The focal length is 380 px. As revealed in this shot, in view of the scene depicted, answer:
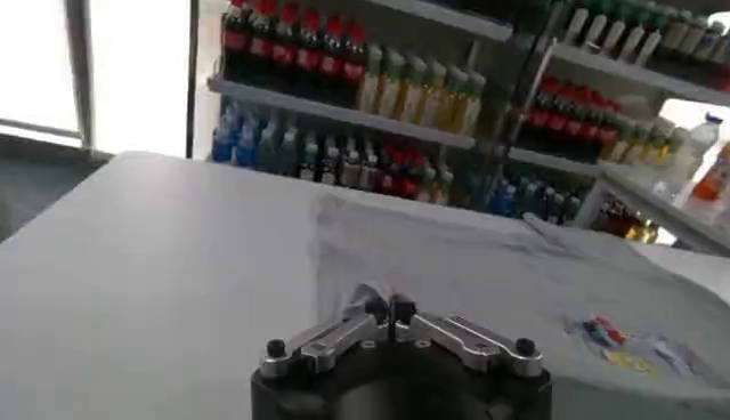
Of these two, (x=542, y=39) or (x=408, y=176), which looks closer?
(x=542, y=39)

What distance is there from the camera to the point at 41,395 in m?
0.209

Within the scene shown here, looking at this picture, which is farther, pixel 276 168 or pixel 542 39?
pixel 276 168

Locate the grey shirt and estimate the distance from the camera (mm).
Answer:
(479, 275), 432 mm

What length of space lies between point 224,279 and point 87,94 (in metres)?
1.810

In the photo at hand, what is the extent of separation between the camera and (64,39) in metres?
1.570

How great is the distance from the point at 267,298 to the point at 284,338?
45 millimetres

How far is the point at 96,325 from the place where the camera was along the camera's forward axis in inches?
10.00

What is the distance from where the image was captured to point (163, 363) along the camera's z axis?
0.799ft

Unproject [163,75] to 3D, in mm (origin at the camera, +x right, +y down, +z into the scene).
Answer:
(-902, -619, 1665)

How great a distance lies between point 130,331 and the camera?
0.257 m

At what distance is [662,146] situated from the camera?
4.691ft

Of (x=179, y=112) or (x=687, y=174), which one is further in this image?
(x=179, y=112)

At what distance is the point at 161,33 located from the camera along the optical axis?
158.9 centimetres

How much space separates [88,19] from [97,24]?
32mm

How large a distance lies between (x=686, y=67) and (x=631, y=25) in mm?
323

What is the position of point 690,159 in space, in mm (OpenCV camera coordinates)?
(887, -152, 1020)

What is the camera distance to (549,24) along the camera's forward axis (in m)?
1.065
